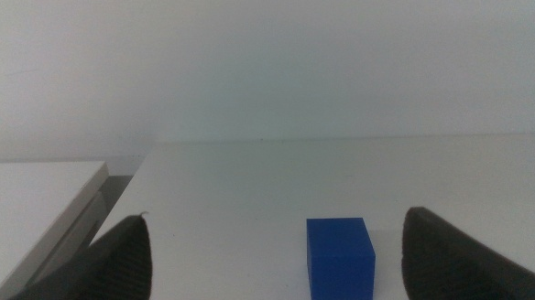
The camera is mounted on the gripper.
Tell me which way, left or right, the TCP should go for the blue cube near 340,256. Going by the photo, right.
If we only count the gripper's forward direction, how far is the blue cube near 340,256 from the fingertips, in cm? The blue cube near 340,256: 16.2 centimeters.
